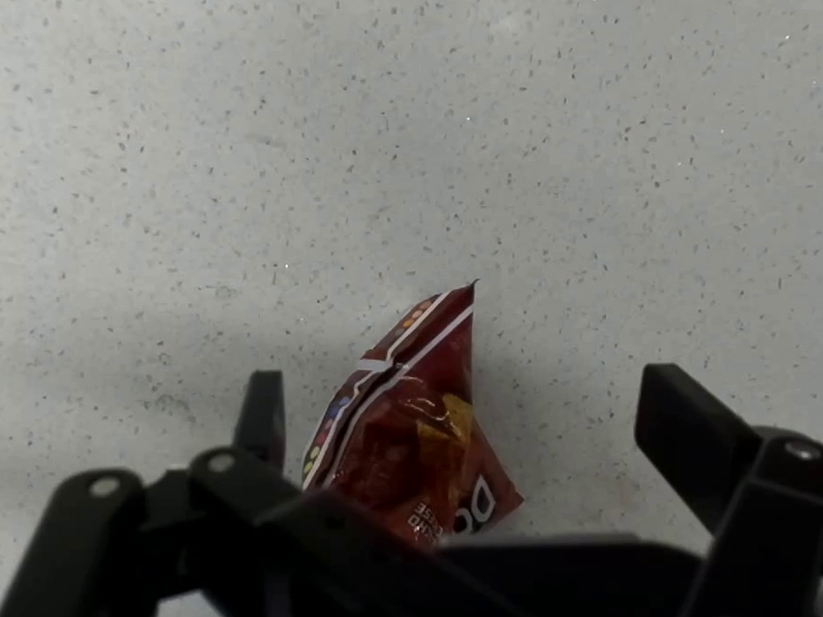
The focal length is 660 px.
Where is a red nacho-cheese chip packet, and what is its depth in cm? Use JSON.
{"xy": [400, 453], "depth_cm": 26.3}
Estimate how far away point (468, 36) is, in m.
0.291
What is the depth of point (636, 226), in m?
0.327
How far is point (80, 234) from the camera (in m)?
0.291
